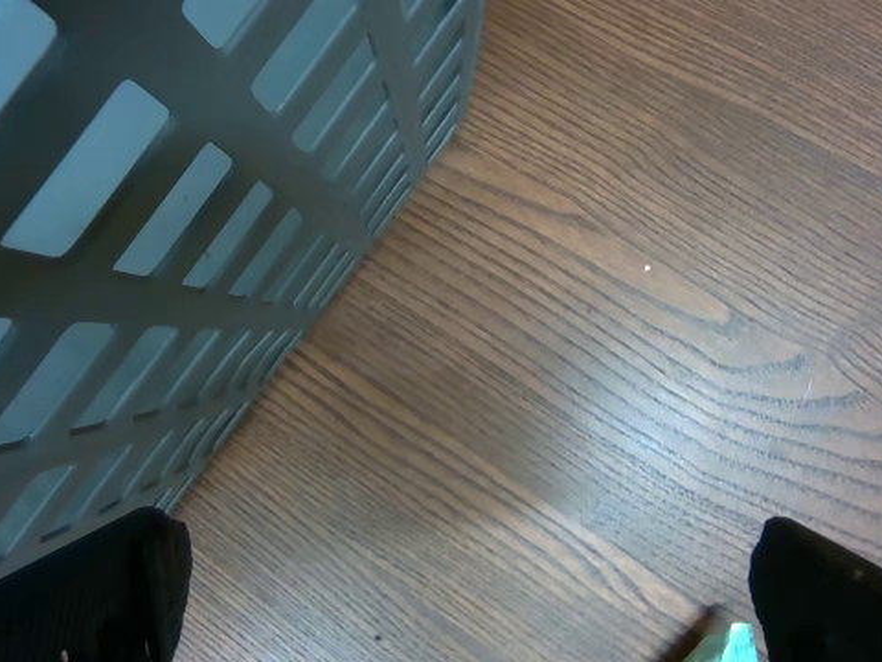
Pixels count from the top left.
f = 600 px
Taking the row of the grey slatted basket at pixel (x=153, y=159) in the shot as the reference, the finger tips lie below it.
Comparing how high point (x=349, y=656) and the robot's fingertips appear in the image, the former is lower.
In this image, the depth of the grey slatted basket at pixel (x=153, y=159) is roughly 102 millimeters.
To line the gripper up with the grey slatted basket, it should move 52 millimeters to the left and 54 millimeters up.
